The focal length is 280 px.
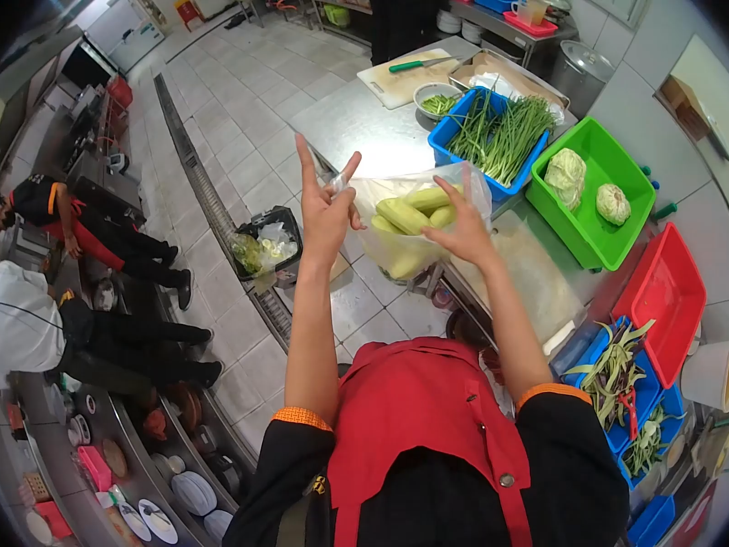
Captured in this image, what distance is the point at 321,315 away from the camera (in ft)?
1.174

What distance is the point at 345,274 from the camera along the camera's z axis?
1576 millimetres

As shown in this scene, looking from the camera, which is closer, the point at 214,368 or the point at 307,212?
the point at 307,212

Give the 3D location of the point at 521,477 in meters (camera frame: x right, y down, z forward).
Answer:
(0.138, 0.177, 0.167)

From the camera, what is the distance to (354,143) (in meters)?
0.710

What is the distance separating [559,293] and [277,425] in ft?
2.220

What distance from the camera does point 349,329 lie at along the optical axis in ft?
4.992

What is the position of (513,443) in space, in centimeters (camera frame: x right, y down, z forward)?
(15.3, 17.2, 21.7)

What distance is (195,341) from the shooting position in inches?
62.76

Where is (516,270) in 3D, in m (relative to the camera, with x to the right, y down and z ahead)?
(0.362, -0.009, 0.597)

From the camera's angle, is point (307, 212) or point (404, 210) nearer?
point (307, 212)

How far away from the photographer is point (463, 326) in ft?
4.135

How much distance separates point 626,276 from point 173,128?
139.29 inches

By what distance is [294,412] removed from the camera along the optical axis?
34.4 cm

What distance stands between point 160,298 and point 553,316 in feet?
7.085

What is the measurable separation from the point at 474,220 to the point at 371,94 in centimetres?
59.8

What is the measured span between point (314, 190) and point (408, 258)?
0.825 ft

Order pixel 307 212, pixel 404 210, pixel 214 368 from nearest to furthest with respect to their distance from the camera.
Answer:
1. pixel 307 212
2. pixel 404 210
3. pixel 214 368

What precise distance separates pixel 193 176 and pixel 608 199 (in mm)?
2658

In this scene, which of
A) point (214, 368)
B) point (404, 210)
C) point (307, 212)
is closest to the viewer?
point (307, 212)

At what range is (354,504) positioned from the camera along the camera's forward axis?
18.0 cm

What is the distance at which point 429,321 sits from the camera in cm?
141.6
